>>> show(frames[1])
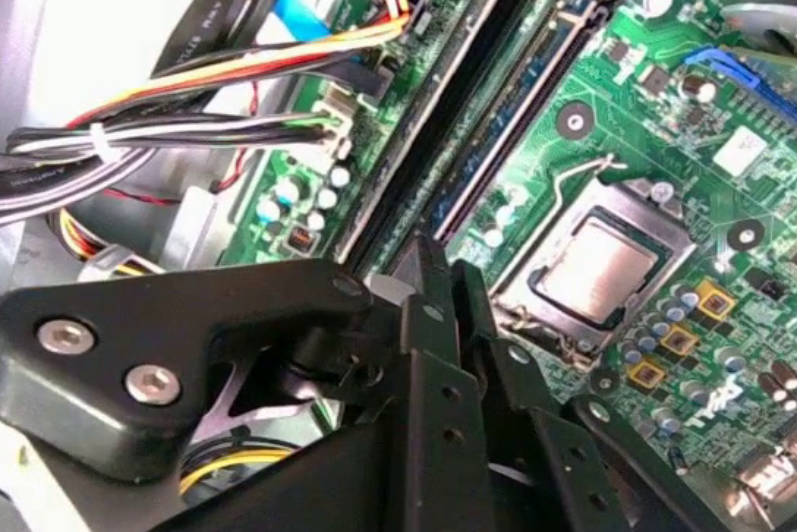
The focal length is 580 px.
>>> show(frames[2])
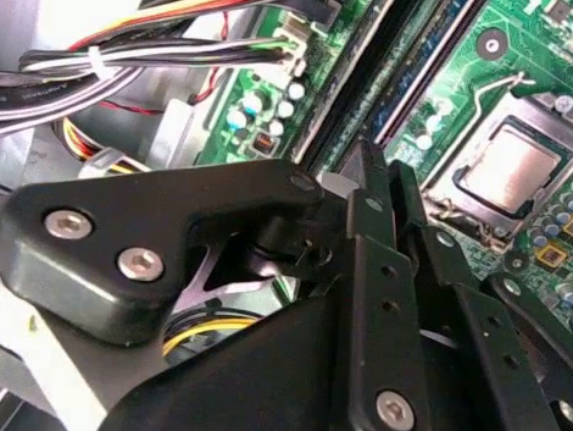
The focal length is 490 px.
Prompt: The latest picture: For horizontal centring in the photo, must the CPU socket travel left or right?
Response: Left

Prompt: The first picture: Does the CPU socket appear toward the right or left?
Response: Right

